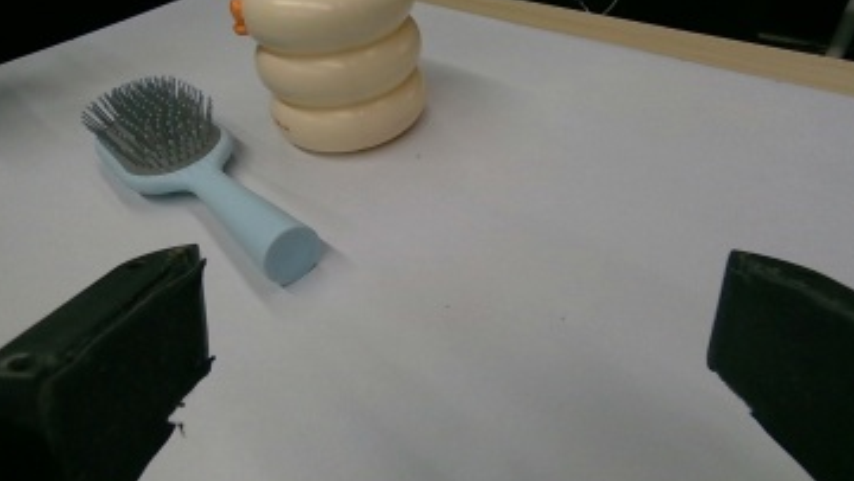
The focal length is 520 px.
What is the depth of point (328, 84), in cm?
28.7
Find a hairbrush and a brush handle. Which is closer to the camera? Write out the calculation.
Hairbrush: at (162, 145), depth ≈ 30.9 cm
Brush handle: at (281, 242), depth ≈ 23.3 cm
Comparison: 23.3 < 30.9
Answer: brush handle
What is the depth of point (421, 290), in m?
0.235
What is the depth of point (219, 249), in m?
0.272
